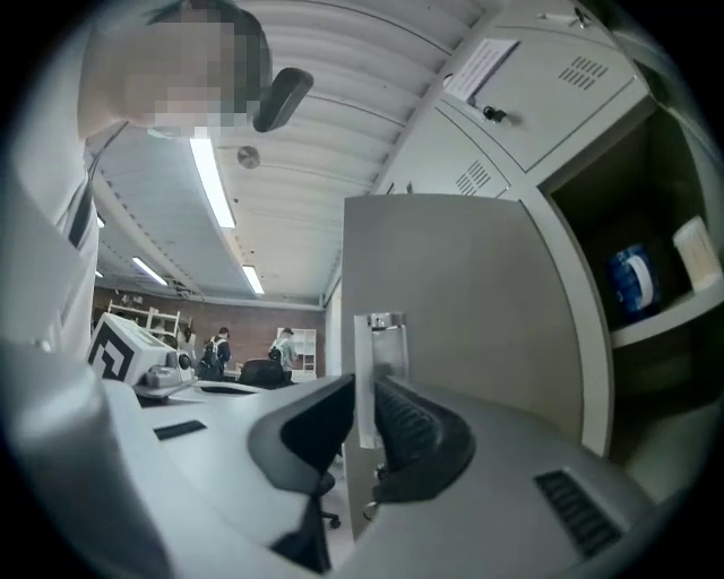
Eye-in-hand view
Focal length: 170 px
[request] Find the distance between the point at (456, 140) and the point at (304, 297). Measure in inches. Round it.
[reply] Around 186 inches
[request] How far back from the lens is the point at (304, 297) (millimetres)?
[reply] Around 4587 millimetres
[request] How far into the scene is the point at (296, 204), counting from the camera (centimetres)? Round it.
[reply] Around 192 centimetres
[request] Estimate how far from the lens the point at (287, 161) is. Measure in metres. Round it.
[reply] Around 1.40 metres
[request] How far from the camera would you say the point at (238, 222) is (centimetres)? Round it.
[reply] Around 204 centimetres
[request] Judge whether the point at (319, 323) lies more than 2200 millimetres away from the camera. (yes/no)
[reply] Yes
